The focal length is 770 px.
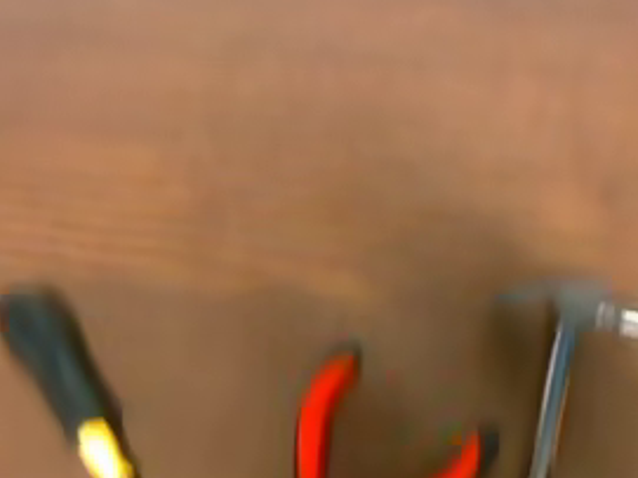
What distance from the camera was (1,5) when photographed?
483mm

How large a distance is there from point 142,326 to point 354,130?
0.140 metres

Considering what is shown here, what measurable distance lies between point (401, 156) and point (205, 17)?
153 mm

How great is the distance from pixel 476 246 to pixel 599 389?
0.285ft

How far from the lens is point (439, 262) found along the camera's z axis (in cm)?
34.5

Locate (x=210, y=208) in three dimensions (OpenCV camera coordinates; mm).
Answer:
(-49, -14, 380)

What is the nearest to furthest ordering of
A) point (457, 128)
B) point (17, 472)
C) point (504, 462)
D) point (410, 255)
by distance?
point (504, 462), point (17, 472), point (410, 255), point (457, 128)

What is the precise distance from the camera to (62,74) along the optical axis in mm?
445

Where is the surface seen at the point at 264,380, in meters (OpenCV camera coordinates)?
(-0.021, 0.059, 0.325)

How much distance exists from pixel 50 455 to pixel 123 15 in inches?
10.12

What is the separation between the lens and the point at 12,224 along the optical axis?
389 mm

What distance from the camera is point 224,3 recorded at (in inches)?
18.22

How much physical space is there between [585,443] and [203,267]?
184mm

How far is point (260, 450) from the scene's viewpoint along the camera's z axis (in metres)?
0.308

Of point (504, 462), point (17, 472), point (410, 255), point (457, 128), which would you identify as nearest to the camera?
point (504, 462)

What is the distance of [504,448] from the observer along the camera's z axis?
11.53 inches

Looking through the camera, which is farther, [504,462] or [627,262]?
[627,262]

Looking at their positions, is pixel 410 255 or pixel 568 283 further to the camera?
pixel 410 255

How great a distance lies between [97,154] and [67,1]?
0.405 ft

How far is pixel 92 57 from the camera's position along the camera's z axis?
1.475ft

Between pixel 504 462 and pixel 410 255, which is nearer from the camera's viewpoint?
pixel 504 462

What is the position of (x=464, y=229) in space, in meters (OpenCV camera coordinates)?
(0.069, -0.004, 0.353)

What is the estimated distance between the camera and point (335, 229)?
0.363 metres
